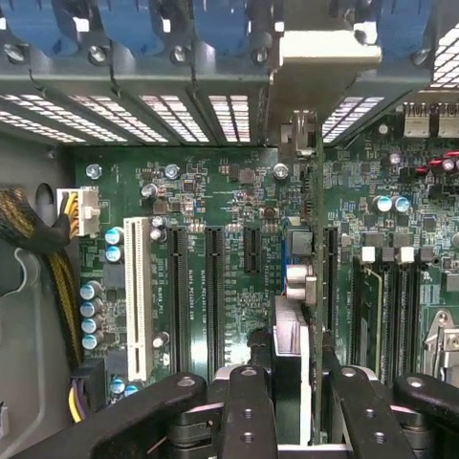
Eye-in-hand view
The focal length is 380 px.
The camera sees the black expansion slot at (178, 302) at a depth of 20.7 cm.
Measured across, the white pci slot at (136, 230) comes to 1.2 cm.
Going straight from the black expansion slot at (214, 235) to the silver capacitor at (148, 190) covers 4.1 cm.
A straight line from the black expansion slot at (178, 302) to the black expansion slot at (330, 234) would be 9.1 cm long.
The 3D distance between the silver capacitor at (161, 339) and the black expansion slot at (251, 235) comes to 7.3 cm.
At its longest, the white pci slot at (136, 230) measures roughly 8.6 cm.
